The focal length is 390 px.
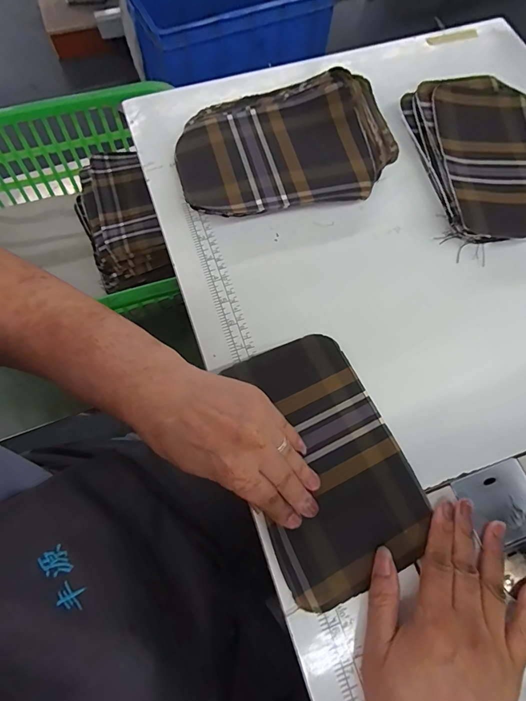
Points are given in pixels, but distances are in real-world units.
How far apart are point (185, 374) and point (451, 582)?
23.6cm

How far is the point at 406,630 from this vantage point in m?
0.260

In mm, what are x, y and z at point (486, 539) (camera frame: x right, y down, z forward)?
(173, 146, 301)

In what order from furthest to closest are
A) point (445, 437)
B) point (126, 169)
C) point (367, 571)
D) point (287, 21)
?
point (287, 21) > point (126, 169) > point (445, 437) > point (367, 571)

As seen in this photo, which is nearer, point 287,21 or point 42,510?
point 42,510

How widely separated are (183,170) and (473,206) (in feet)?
0.978

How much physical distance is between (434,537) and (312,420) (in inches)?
4.97

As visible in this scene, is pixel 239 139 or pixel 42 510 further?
pixel 239 139

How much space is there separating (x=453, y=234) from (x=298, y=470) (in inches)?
11.48

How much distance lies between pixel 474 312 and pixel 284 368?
0.198m

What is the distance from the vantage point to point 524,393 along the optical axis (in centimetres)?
35.6

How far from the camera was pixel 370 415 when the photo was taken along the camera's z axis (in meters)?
0.338

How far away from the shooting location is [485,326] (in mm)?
379

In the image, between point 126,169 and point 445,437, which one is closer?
point 445,437

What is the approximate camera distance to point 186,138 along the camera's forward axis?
42.7 cm

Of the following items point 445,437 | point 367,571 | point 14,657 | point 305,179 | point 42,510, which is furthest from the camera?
point 305,179

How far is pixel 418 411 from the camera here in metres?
0.344

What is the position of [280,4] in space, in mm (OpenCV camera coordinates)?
(51, -1030, 1163)

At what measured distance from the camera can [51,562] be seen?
231 mm

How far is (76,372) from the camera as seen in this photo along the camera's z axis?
261mm

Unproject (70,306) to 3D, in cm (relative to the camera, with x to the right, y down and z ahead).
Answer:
(-13.7, -3.1, 27.7)

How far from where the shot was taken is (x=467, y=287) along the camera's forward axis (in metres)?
0.390

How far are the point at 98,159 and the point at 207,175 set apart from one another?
0.337m
